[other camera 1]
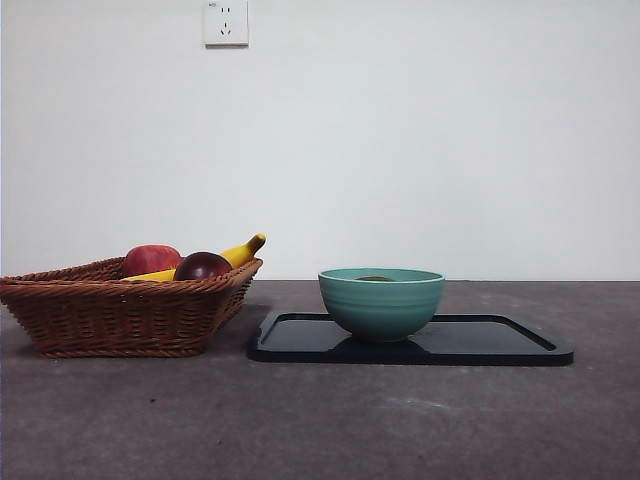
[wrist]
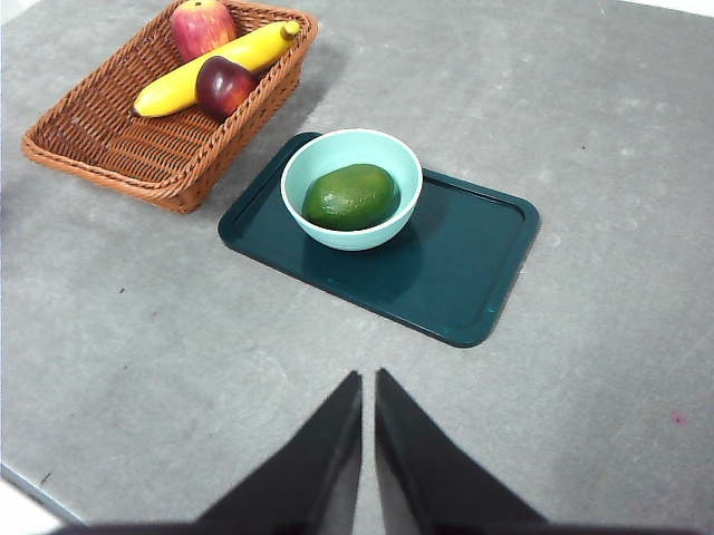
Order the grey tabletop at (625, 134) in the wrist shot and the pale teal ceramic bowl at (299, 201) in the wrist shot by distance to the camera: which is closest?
pale teal ceramic bowl
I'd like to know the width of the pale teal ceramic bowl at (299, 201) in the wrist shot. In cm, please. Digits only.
11.5
